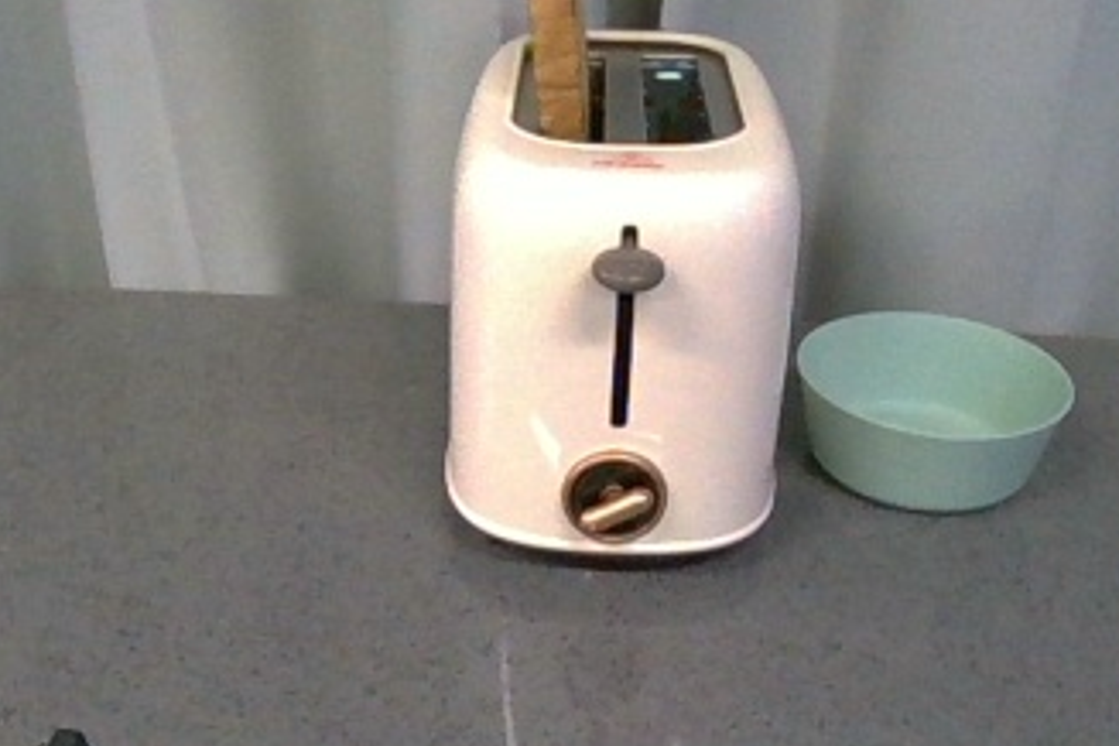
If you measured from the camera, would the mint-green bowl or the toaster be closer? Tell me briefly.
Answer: The toaster is closer.
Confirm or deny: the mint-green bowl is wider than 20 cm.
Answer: nope
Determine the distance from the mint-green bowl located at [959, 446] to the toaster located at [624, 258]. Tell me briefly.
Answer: Around 18.9 cm.
